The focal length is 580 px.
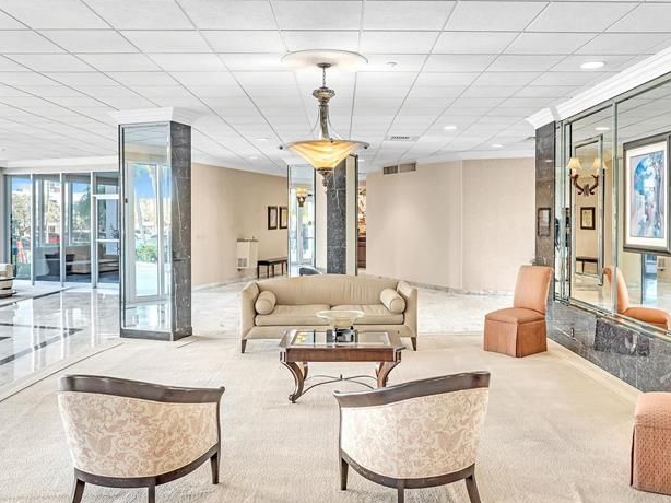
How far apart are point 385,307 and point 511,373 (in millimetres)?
1841

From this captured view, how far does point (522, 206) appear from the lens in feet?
37.9

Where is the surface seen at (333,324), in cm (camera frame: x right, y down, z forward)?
(-1, 69, 561)

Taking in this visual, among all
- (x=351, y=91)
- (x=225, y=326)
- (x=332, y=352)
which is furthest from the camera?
(x=225, y=326)

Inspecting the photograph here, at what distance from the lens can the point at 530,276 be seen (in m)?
6.89

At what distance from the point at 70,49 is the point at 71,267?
10.5m

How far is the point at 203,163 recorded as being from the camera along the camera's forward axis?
41.8 feet

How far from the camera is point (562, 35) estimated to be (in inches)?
161

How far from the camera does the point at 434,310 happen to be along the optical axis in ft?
32.4

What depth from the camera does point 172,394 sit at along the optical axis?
9.49 feet

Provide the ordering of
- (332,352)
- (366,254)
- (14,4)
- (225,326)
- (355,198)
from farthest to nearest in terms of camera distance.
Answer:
(366,254)
(355,198)
(225,326)
(332,352)
(14,4)

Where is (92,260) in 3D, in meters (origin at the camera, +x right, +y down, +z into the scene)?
(-5.41, 0.20, 13.35)

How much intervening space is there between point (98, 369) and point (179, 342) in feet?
4.30

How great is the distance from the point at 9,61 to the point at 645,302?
5.93 meters

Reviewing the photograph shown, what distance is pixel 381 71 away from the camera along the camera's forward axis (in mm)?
5173

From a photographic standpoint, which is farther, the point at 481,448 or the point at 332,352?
the point at 332,352

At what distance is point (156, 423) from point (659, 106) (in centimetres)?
479

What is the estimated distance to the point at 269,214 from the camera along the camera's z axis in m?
15.8

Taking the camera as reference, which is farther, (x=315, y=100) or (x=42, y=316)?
(x=42, y=316)

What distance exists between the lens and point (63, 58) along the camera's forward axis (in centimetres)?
486

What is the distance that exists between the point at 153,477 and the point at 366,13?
9.68 feet

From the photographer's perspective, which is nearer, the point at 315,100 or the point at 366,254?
the point at 315,100

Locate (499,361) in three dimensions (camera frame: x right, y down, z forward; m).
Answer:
(1.75, 1.16, 6.15)
